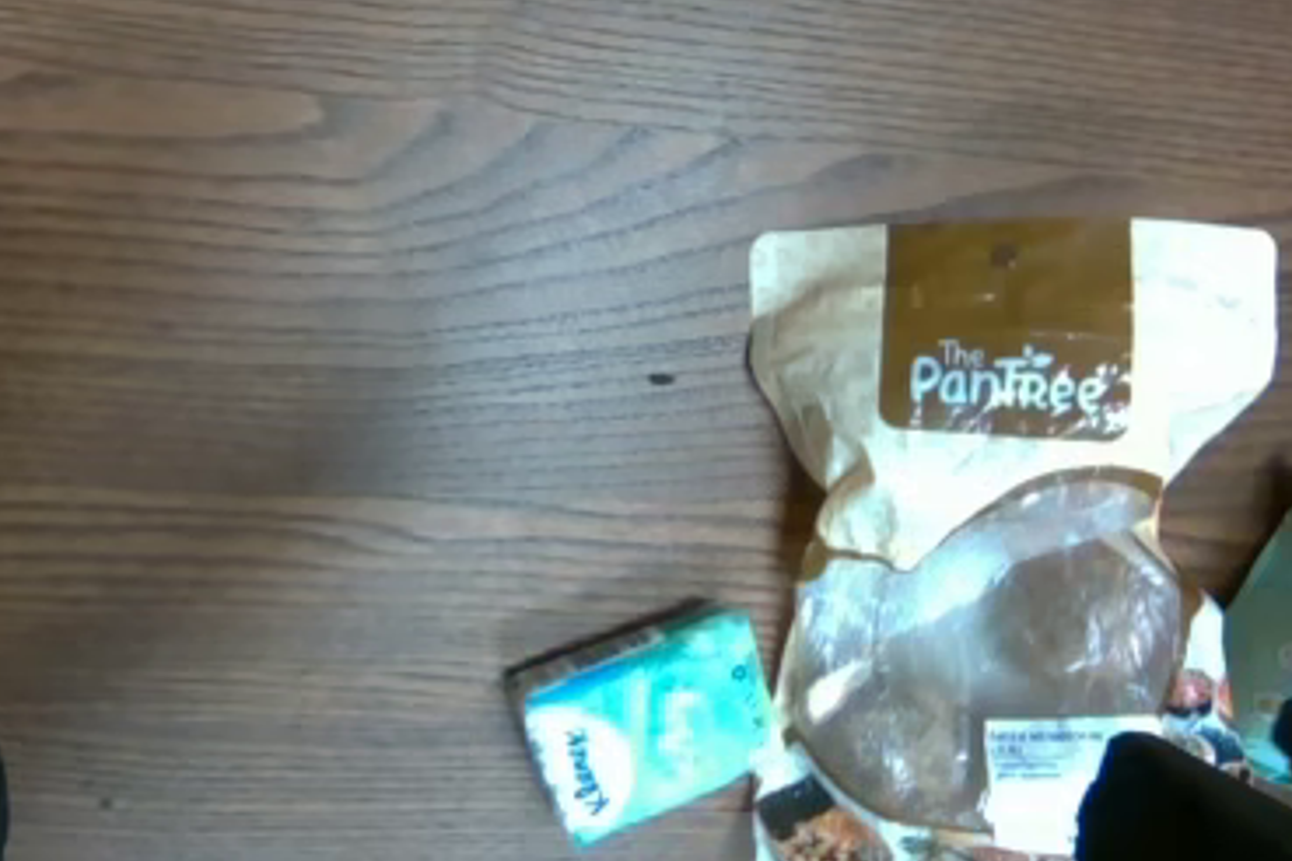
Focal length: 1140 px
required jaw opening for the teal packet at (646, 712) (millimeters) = 75
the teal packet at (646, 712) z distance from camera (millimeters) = 347
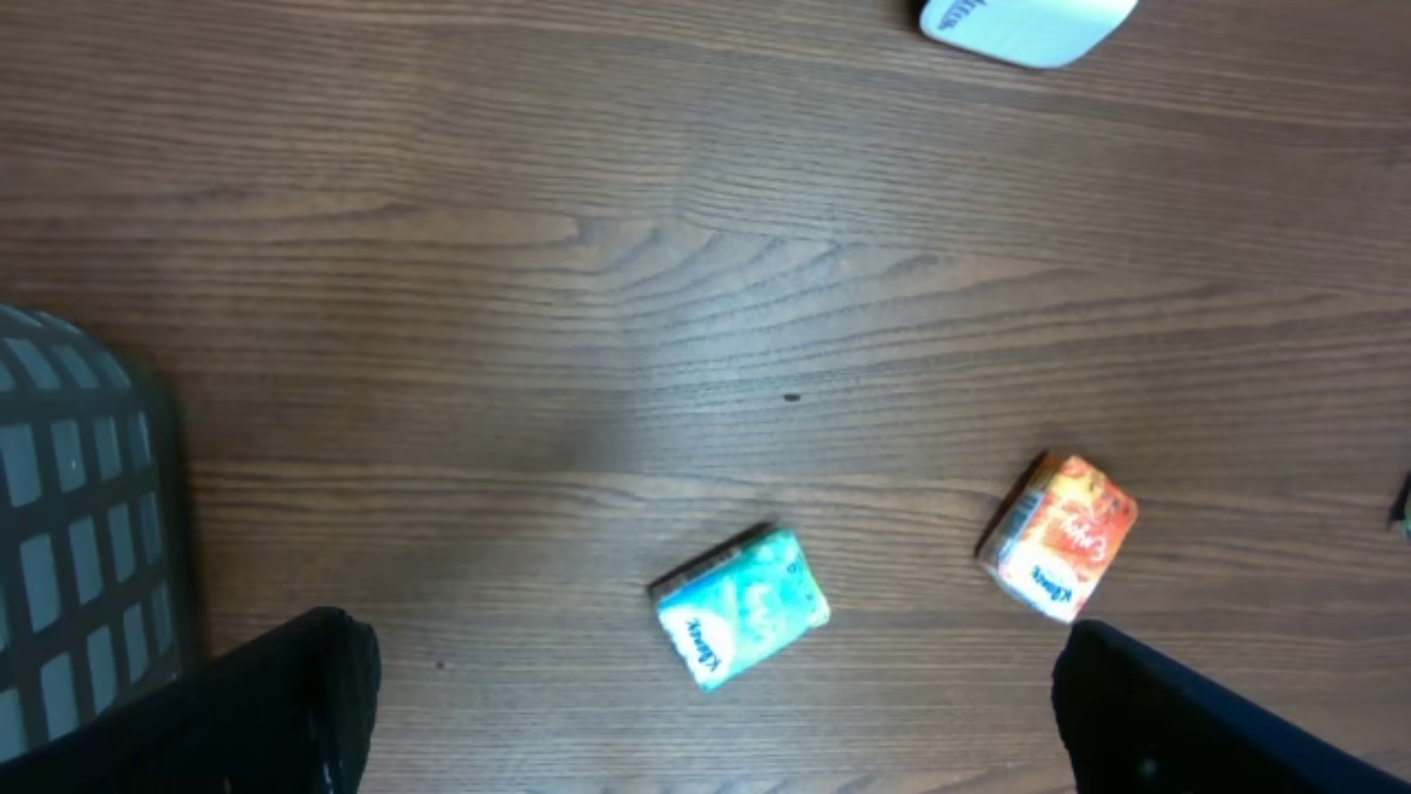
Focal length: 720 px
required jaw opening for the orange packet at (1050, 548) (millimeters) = 57
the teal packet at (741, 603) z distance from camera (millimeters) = 341
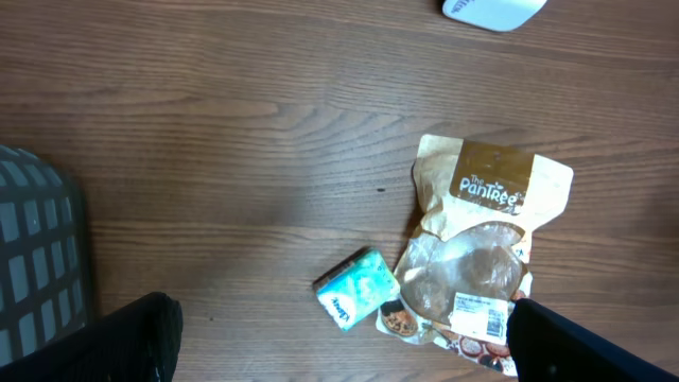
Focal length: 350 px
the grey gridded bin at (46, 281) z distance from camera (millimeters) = 232
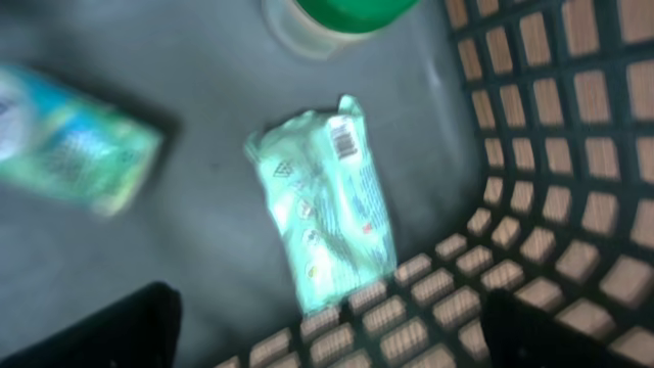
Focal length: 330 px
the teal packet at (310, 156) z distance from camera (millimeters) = 205
